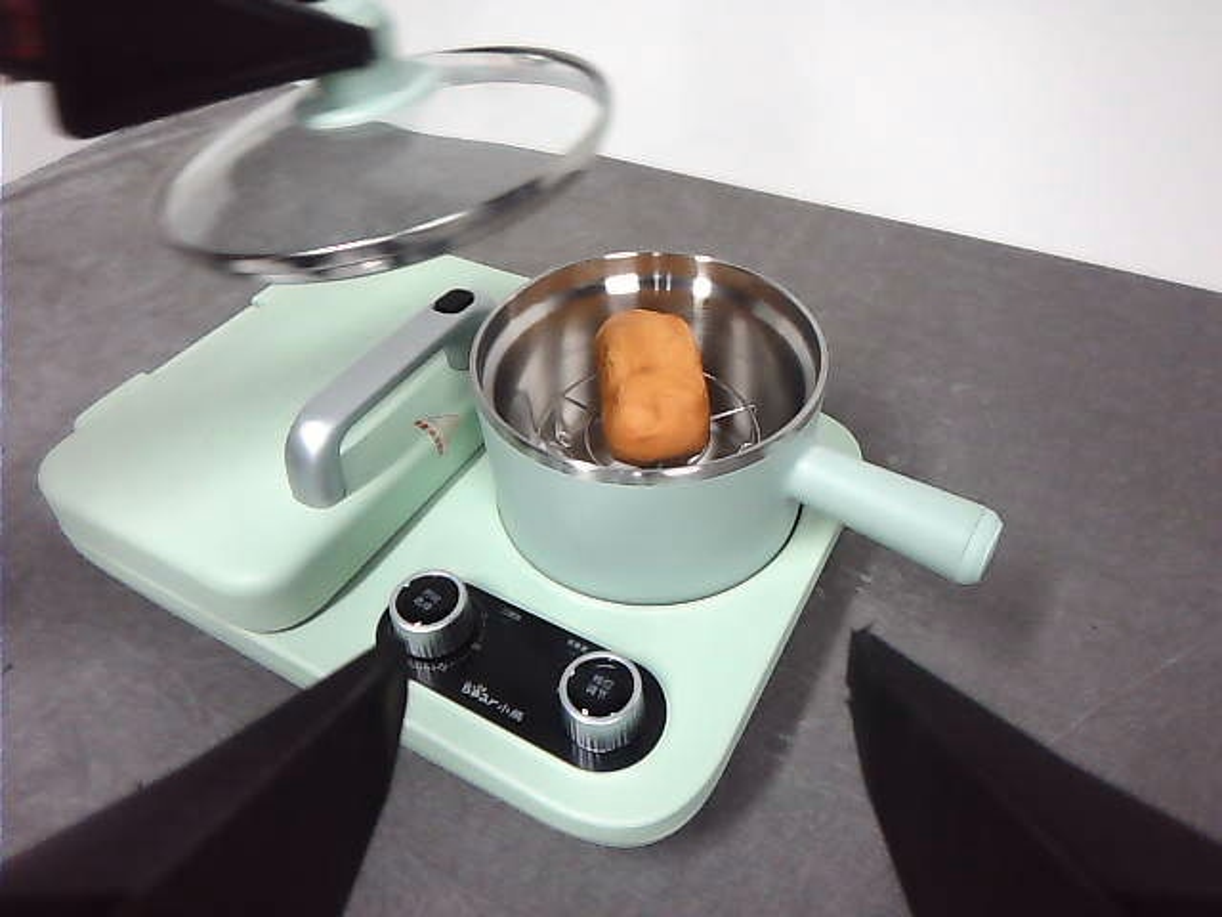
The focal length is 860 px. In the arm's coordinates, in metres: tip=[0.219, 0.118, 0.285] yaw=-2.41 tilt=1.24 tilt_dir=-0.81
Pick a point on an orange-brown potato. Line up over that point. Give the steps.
Orange-brown potato: pixel (652, 373)
Going straight down, the gripper lands: below the image
Offset right in the image ≈ 0.002 m
Offset up in the image ≈ 0.232 m
Image right, in the arm's axes = (cos(yaw), sin(yaw)) = (cos(-2.41), sin(-2.41)) = (-0.744, -0.668)
Image up, in the arm's axes = (-sin(yaw), cos(yaw)) = (0.668, -0.744)
Move = offset right · image right + offset up · image up = 0.002 · (-0.744, -0.668) + 0.232 · (0.668, -0.744) = (0.153, -0.174) m
Target = tip + move = (0.219, 0.118) + (0.153, -0.174) = (0.372, -0.056) m
Distance to move = √(0.153² + (-0.174)²) = 0.232 m
Lined up to begin with (within 0.02 m)? 0.232 ≥ 0.02, so no
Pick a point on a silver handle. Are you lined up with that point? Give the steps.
Silver handle: pixel (447, 325)
Going straight down, the gripper lands: below the image
Offset right in the image ≈ -0.096 m
Offset up in the image ≈ 0.287 m
Image right, in the arm's axes = (cos(yaw), sin(yaw)) = (cos(-2.41), sin(-2.41)) = (-0.744, -0.668)
Image up, in the arm's axes = (-sin(yaw), cos(yaw)) = (0.668, -0.744)
Move = offset right · image right + offset up · image up = -0.096 · (-0.744, -0.668) + 0.287 · (0.668, -0.744) = (0.263, -0.149) m
Target = tip + move = (0.219, 0.118) + (0.263, -0.149) = (0.482, -0.031) m
Distance to move = √(0.263² + (-0.149)²) = 0.302 m
Lined up (within 0.02 m)? 0.302 ≥ 0.02, so no
